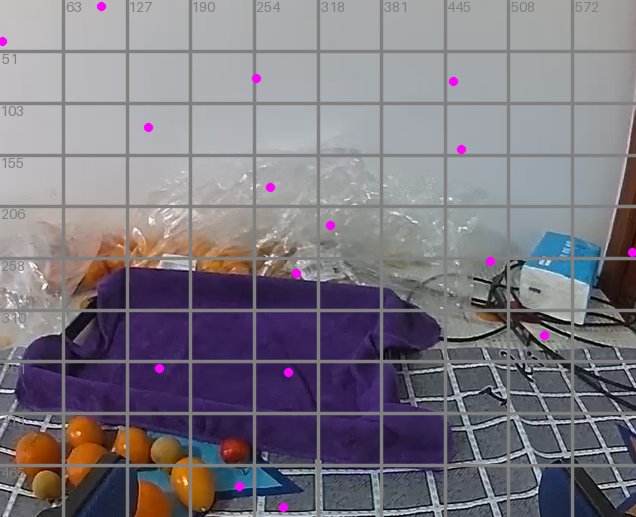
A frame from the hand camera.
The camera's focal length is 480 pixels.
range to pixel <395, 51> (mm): 566
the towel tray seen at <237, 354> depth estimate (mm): 454
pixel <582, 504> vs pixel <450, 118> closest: pixel <582, 504>
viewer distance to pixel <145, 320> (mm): 508
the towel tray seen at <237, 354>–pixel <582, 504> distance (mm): 403
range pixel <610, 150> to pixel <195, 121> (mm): 590
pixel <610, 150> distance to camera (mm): 592
